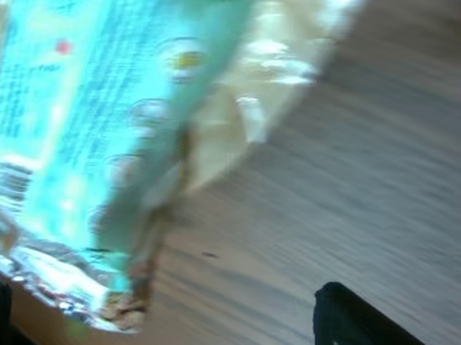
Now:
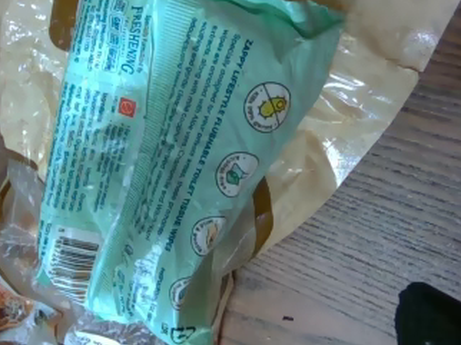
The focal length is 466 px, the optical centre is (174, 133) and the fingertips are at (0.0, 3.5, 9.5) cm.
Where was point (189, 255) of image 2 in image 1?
[102, 186]
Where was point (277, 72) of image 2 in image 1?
[193, 28]
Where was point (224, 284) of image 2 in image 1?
[152, 218]
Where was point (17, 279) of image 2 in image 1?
out of view
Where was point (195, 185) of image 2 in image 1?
[114, 124]
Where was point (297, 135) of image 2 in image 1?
[215, 89]
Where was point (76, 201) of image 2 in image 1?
[14, 128]
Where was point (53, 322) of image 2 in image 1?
[5, 237]
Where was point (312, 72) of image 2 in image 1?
[228, 31]
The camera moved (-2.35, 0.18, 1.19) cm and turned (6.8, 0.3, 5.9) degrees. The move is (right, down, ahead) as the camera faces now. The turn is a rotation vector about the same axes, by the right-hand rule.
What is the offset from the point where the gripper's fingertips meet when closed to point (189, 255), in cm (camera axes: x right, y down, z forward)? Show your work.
Match in image 1: (102, 186)
Lens distortion: small
Without the rotation = (102, 186) rotated by (-6.8, -0.3, -5.9) degrees = (107, 251)
Parallax in x = 107 - 189 = -82 px
Pixels from centre = 107 - 174 = -67 px
Depth = (focal length * move right - pixels from centre * move ahead) / parallax = (466 * (-2.35) - (-67) * 1.19) / (-82) = (-1095.1 - (-79.73)) / (-82) = -1015.37 / (-82) = 12.4 cm
Right of the camera = (x - centre x) * depth / focal length = (189 - 174) * 12.4 / 466 = 0.4 cm
Down from the camera = (y - centre y) * depth / focal length = (255 - 133) * 12.4 / 466 = 3.2 cm
From the fingertips = (right, down, depth) - fingertips = (0.4, 3.2, 12.4) - (0.0, 3.5, 9.5) = (0.4, -0.3, 2.9) cm
Between the fingers? no
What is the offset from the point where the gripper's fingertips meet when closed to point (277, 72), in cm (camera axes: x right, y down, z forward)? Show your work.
Match in image 1: (193, 28)
Lens distortion: small
Without the rotation = (193, 28) rotated by (-6.8, -0.3, -5.9) degrees = (182, 84)
Parallax in x = 182 - 277 = -95 px
Pixels from centre = 182 - 174 = 8 px
Depth = (focal length * move right - pixels from centre * move ahead) / parallax = (466 * (-2.35) - 8 * 1.19) / (-95) = (-1095.1 - 9.52) / (-95) = -1104.62 / (-95) = 11.6 cm
Right of the camera = (x - centre x) * depth / focal length = (277 - 174) * 11.6 / 466 = 2.6 cm
Down from the camera = (y - centre y) * depth / focal length = (72 - 133) * 11.6 / 466 = -1.5 cm
From the fingertips = (right, down, depth) - fingertips = (2.6, -1.5, 11.6) - (0.0, 3.5, 9.5) = (2.6, -5.0, 2.1) cm
Between the fingers? no
